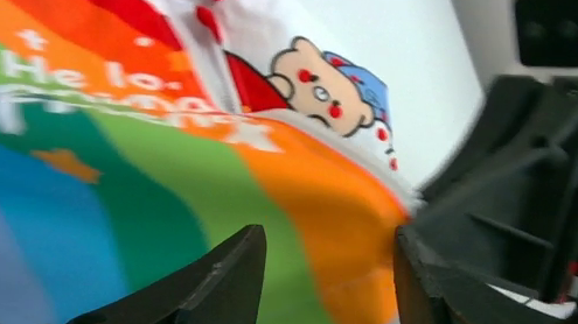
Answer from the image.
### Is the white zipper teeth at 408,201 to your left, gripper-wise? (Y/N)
N

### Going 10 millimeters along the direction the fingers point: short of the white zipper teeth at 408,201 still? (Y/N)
Y

